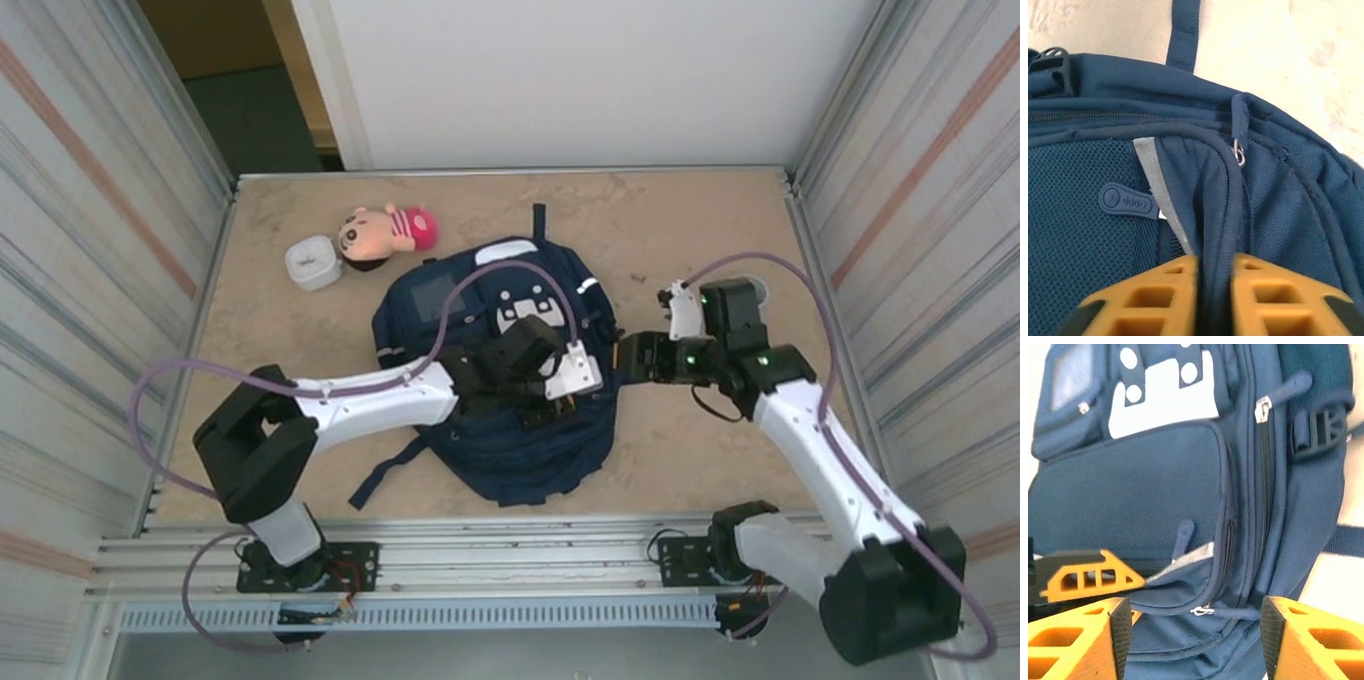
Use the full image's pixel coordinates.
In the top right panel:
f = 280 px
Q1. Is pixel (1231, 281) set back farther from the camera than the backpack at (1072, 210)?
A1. No

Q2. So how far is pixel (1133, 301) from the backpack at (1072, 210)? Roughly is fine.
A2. Around 7 centimeters, point to point.

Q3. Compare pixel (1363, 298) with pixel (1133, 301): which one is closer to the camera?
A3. pixel (1133, 301)

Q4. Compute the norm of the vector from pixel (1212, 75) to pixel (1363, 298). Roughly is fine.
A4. approx 17 centimeters

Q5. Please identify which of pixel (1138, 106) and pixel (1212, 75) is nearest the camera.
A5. I'd say pixel (1138, 106).

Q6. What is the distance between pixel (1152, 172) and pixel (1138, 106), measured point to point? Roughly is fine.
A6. roughly 6 centimeters

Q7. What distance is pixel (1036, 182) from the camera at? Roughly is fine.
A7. About 13 centimeters.

